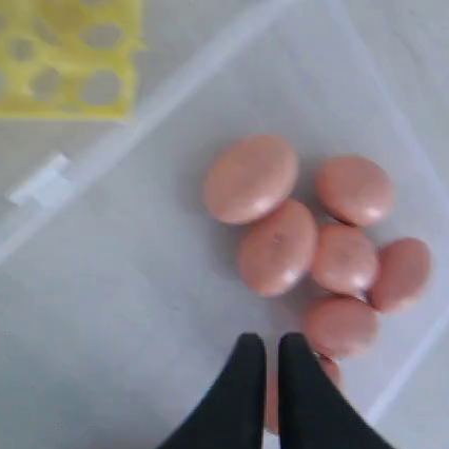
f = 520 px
Please compute the straight-line distance between the brown egg at (x=252, y=178) and the yellow tray at (x=74, y=36). (Unit: centimeters)
Answer: 10.6
Jaw opening for the brown egg at (x=252, y=178) in centimeters?
Answer: 4.1
Give me a length estimate for the brown egg at (x=252, y=178). (Unit: centimeters)
Answer: 5.9
